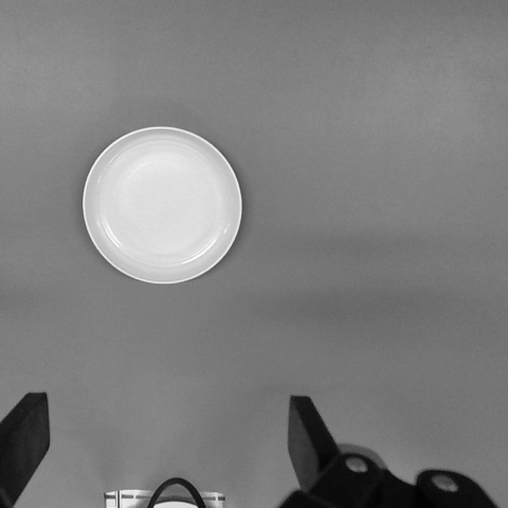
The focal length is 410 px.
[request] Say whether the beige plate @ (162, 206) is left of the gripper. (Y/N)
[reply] Y
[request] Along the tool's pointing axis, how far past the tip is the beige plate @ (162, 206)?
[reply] Still 38.1cm.
